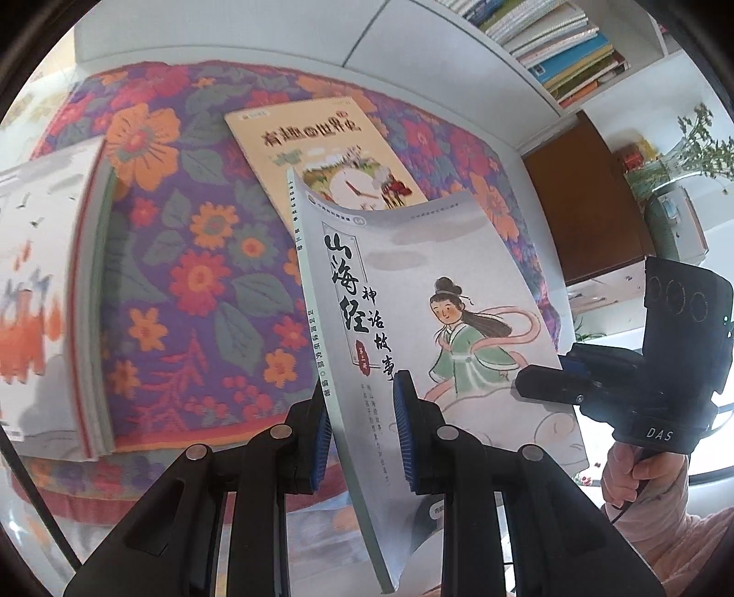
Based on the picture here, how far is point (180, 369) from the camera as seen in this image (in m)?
0.163

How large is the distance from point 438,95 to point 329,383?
57.1 cm

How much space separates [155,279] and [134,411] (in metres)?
0.097

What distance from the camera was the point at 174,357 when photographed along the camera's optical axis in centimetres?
16.2

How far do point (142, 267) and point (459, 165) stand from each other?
0.432 m

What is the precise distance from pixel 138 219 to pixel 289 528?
10.88 inches

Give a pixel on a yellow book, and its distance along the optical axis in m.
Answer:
(321, 147), 0.255 m

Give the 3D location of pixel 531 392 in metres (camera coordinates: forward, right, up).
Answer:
(0.130, 0.092, -0.048)

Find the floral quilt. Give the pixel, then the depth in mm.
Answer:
(193, 276), 180 mm

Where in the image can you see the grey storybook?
(412,285)

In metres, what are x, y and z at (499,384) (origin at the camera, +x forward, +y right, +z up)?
(0.142, 0.076, -0.044)

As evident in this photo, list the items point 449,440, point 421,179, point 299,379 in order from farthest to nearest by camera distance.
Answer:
point 421,179 → point 299,379 → point 449,440

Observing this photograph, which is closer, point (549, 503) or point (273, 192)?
point (549, 503)

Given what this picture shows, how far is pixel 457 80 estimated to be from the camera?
38.3 centimetres

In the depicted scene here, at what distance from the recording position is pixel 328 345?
0.106 meters

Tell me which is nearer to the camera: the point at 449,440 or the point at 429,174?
the point at 449,440

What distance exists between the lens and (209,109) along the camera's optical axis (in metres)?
0.209

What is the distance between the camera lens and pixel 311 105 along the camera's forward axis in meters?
0.263

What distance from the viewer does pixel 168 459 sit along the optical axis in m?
0.139

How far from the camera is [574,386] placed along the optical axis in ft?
0.379
